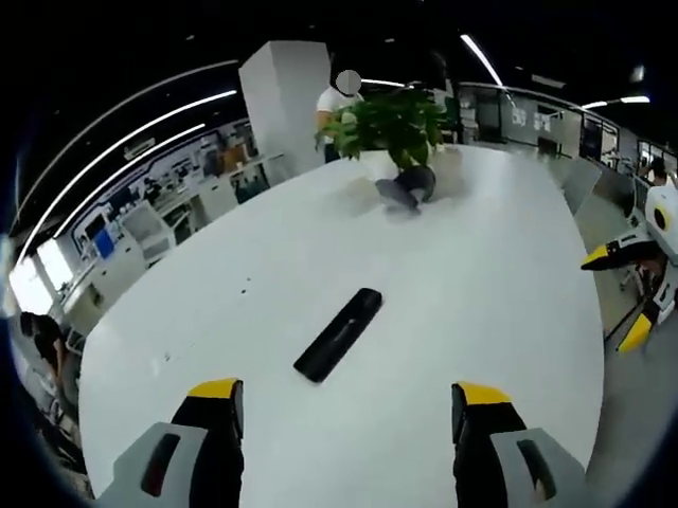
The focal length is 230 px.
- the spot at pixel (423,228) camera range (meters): 0.443
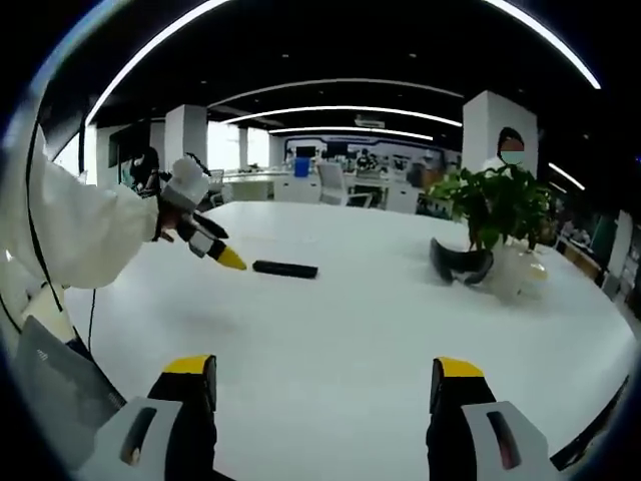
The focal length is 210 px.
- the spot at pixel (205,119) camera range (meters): 2.922
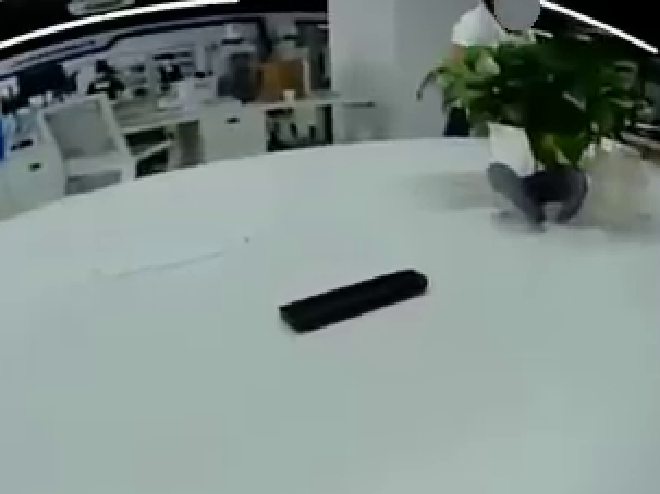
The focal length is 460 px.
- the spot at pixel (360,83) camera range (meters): 2.980
